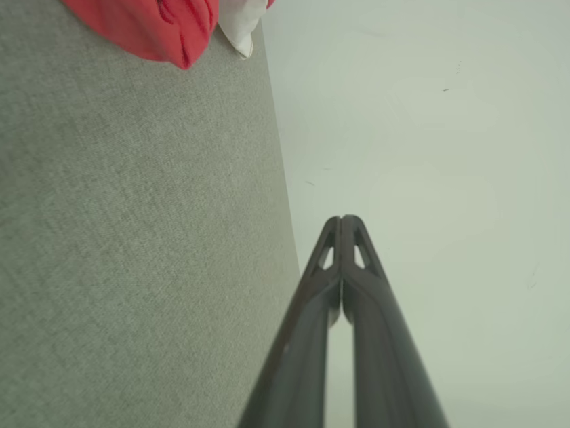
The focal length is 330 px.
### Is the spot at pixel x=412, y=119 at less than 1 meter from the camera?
Yes

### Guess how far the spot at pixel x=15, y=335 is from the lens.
Roughly 0.143 meters

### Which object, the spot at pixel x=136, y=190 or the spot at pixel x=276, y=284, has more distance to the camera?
The spot at pixel x=276, y=284

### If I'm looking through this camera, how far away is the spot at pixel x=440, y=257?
Roughly 0.622 meters

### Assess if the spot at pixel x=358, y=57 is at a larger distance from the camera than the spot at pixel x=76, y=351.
Yes

